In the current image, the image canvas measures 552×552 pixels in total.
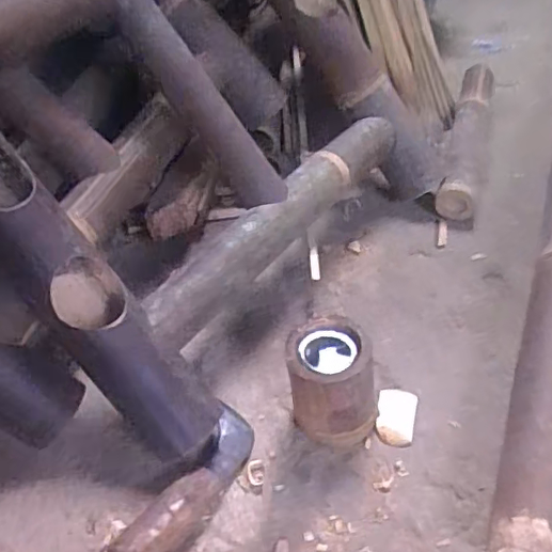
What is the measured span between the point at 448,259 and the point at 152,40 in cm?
48.6

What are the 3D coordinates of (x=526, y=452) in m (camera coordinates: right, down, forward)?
(0.236, 0.166, 0.578)

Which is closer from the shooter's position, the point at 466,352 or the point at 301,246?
the point at 466,352

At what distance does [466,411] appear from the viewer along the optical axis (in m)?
0.684

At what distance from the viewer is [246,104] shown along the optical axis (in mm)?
859

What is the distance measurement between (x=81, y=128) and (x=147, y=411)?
316mm

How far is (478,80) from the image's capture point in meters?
1.078

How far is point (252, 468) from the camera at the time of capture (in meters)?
0.641

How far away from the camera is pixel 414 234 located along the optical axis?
0.891 meters

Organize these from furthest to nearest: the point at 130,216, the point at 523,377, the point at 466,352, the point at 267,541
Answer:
the point at 130,216, the point at 466,352, the point at 523,377, the point at 267,541

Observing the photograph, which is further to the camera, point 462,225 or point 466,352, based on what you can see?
point 462,225

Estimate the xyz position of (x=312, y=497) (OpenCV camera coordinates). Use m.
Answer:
(0.037, 0.223, 0.624)

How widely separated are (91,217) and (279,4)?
59.8cm

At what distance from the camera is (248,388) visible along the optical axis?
28.06 inches

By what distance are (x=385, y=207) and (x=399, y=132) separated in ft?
0.365

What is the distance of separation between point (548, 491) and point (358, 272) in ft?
1.235

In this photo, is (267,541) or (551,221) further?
(551,221)

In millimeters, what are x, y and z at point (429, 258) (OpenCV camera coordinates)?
(216, -24, 862)

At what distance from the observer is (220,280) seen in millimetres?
661

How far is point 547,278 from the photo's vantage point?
2.446 ft

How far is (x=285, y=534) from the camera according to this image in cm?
59.6

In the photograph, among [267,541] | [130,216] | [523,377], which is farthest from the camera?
[130,216]

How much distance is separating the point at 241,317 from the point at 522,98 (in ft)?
2.428
